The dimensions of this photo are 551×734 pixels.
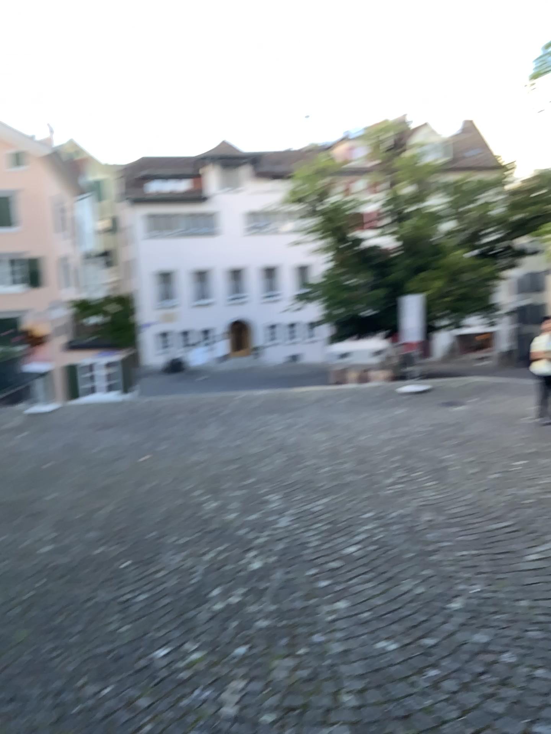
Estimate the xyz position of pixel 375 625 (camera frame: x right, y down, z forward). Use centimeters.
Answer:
(46, 120, 277)

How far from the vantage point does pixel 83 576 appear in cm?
365

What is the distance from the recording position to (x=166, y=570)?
365cm

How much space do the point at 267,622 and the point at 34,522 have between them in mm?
2769

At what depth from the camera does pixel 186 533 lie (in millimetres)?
4348

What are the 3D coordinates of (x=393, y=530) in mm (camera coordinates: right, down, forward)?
(799, 1153, 4129)

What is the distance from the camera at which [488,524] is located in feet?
13.5

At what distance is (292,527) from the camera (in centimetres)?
435

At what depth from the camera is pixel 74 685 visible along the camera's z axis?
2.45 m

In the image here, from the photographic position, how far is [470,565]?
3.43 metres

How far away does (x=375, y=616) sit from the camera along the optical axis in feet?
9.37

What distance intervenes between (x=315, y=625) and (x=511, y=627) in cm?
85

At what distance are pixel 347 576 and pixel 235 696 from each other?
1.22 m

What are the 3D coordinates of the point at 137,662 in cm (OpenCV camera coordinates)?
(-58, 128, 260)

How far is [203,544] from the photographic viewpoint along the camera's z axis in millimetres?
4078
